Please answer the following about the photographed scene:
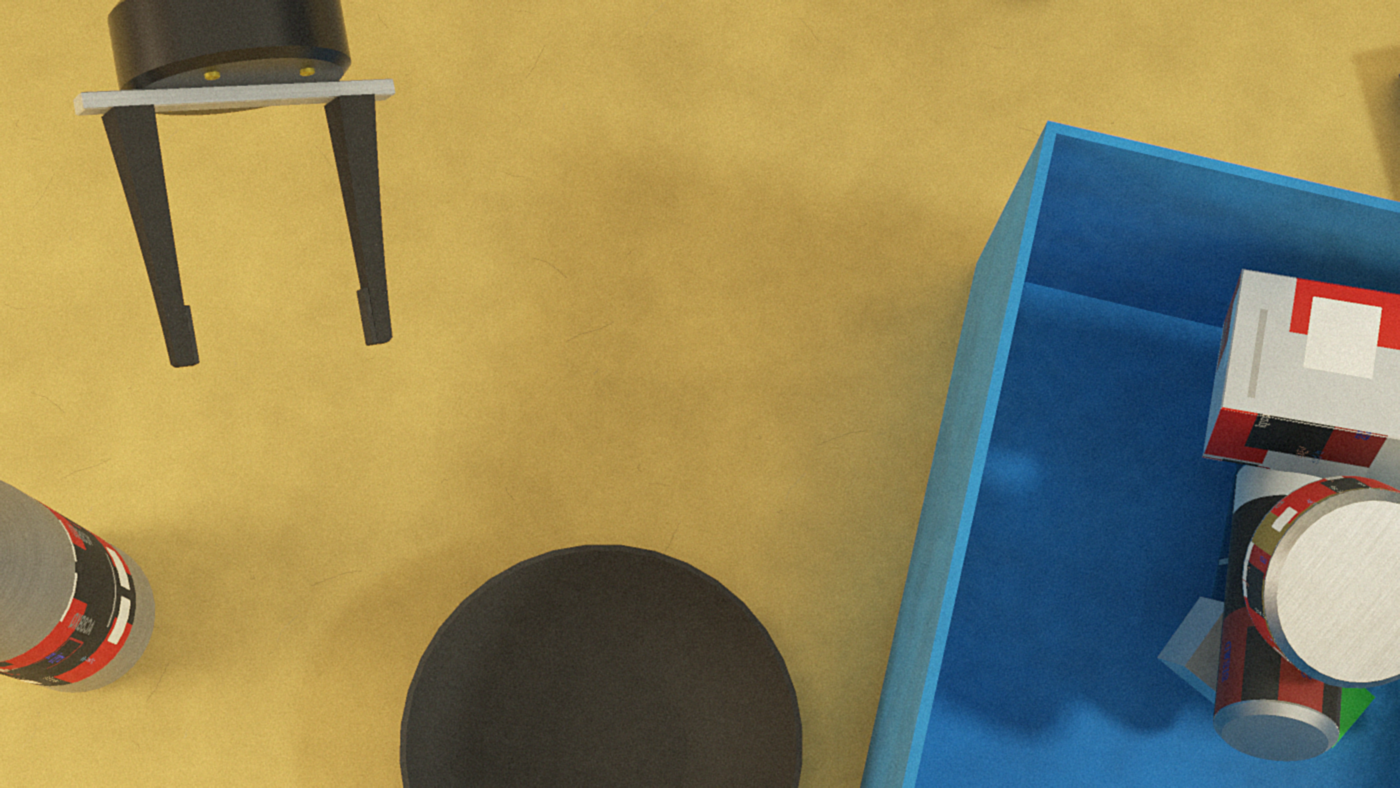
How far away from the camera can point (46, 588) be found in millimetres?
907

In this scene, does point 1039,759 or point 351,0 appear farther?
point 351,0

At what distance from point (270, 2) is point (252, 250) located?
41.8cm

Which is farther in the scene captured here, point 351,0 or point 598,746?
point 351,0

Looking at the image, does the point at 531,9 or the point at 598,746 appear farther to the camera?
the point at 531,9

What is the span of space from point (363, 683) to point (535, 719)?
0.285 feet

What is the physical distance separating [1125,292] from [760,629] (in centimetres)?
25.5

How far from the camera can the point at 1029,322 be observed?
44.30 inches

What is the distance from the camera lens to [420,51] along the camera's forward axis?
115.5 centimetres

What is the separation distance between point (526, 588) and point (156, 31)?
15.96 inches

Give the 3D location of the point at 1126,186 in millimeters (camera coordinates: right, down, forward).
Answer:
(185, -90, 960)

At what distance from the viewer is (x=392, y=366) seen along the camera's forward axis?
1.119m

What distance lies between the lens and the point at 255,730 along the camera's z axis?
1.080 meters

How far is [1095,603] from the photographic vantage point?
3.593ft

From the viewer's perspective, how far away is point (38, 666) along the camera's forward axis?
3.195 feet

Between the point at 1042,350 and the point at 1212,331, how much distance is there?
3.45 inches

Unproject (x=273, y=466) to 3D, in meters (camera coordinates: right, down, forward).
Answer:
(-0.214, 0.036, 1.108)

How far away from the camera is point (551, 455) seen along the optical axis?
3.644 feet

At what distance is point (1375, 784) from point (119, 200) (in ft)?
2.276

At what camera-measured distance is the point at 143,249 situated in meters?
0.733

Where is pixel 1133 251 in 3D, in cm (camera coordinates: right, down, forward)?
(20.4, -6.7, 104.2)
